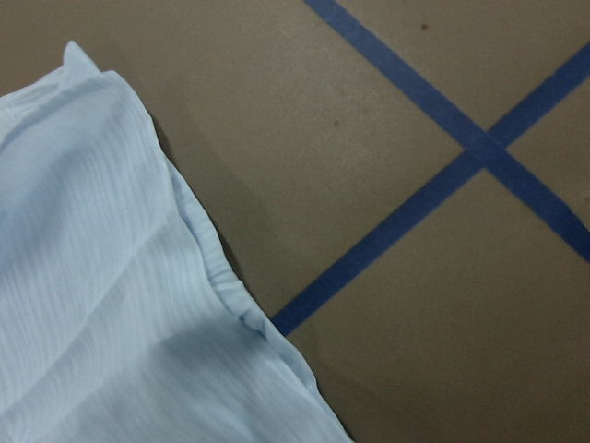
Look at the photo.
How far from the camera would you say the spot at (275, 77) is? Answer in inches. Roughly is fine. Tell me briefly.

Depth: 8 inches.

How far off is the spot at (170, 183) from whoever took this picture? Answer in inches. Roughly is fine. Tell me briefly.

About 8 inches from the camera.

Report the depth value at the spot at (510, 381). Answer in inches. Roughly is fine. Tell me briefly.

Depth: 6 inches.

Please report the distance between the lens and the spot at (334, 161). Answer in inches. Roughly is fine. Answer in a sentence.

The spot at (334, 161) sits about 7 inches away.

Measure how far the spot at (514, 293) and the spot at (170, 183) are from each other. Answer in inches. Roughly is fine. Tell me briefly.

Somewhere around 6 inches.

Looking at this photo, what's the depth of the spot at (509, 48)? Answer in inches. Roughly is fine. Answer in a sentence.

The spot at (509, 48) sits about 7 inches away.

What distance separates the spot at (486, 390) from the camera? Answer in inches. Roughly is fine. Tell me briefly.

Roughly 6 inches.

